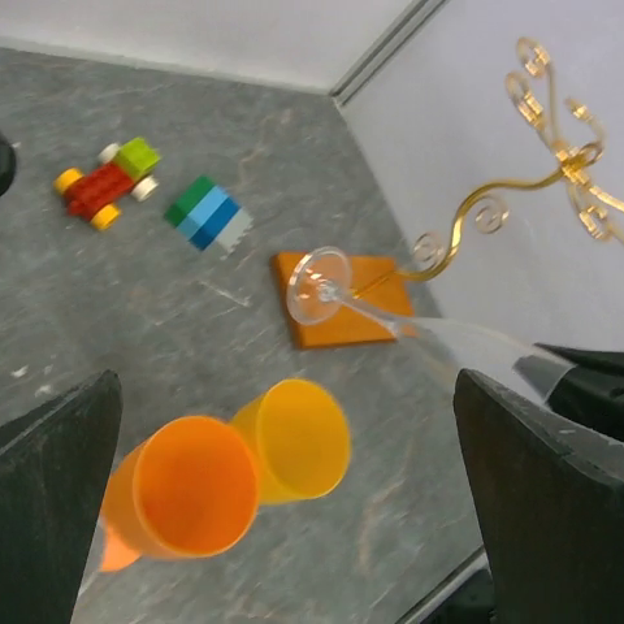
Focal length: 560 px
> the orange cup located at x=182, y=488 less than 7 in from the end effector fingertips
no
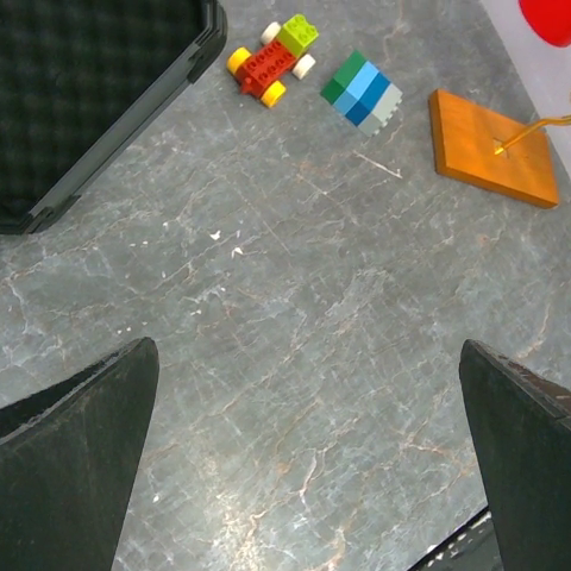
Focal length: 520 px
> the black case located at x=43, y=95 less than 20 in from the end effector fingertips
yes
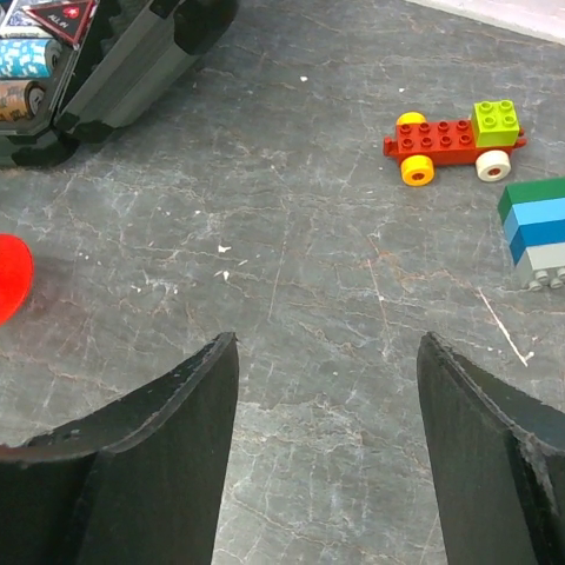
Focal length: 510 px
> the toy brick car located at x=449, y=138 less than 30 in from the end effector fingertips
yes
